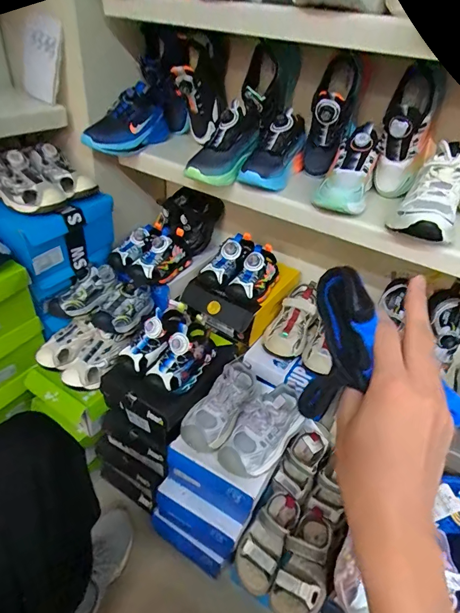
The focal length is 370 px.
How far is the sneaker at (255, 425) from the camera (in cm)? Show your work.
Edge pixels: (292, 388), (233, 474)
Physical span across the line of sight ≈ 19.1 cm
Span in the image = sqrt((292 - 233)^2 + (474 - 388)^2) = 104 px
Distance from the camera = focal length * physical span / span in the image = 370 * 19.1 / 104 = 68.0 cm
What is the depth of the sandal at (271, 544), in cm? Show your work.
Edge pixels: (286, 493), (246, 590)
Physical span across the line of sight ≈ 19.6 cm
Span in the image = sqrt((286 - 246)^2 + (590 - 493)^2) = 105 px
Distance from the camera = focal length * physical span / span in the image = 370 * 19.6 / 105 = 69.1 cm
